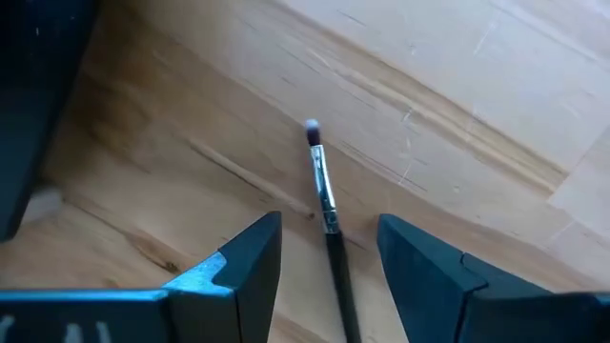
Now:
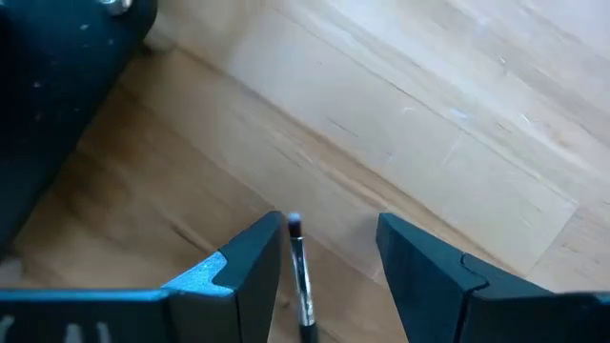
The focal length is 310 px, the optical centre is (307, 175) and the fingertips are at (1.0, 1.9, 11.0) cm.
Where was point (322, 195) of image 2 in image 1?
[341, 101]
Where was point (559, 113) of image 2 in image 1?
out of view
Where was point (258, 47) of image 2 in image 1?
out of view
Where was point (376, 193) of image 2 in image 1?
[399, 93]
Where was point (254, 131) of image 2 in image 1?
[264, 35]
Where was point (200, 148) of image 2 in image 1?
[209, 60]
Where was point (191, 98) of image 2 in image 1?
[192, 6]
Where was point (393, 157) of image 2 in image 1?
[415, 50]
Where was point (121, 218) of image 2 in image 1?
[142, 143]
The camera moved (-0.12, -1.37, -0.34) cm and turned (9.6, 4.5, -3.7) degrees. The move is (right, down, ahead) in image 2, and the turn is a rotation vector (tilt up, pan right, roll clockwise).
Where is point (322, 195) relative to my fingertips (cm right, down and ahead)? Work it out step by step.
Same point in image 1: (341, 101)
Lens distortion: small
Corrected for the turn = (341, 101) rotated by (-9.6, -4.5, 3.7) degrees = (319, 156)
Shift in y = 156 - 195 = -39 px
Pixels from centre = 156 - 175 = -19 px
Depth = (focal length * move down - pixels from centre * move ahead) / shift = (310 * (-1.37) - (-19) * (-0.34)) / (-39) = (-424.7 - 6.46) / (-39) = -431.16 / (-39) = 11.1 cm
Right of the camera = (x - centre x) * depth / focal length = (322 - 307) * 11.1 / 310 = 0.5 cm
Down from the camera = (y - centre y) * depth / focal length = (195 - 175) * 11.1 / 310 = 0.7 cm
Offset = (right, down, depth) - fingertips = (0.5, 0.7, 11.1) - (1.0, 1.9, 11.0) = (-0.5, -1.2, 0.1) cm
Would the fingertips close on that exact spot? maybe
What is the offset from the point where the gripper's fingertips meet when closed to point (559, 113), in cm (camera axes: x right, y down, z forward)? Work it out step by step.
Same point in image 1: out of view, so can't triangulate
Estimated depth ~ 10.0 cm
Right of the camera = (x - centre x) * depth / focal length = (559 - 307) * 10.0 / 310 = 8.1 cm
Down from the camera = (y - centre y) * depth / focal length = (113 - 175) * 10.0 / 310 = -2.0 cm
Offset = (right, down, depth) - fingertips = (8.1, -2.0, 10.0) - (1.0, 1.9, 11.0) = (7.1, -3.9, -1.0) cm
Would the fingertips close on that exact spot? no
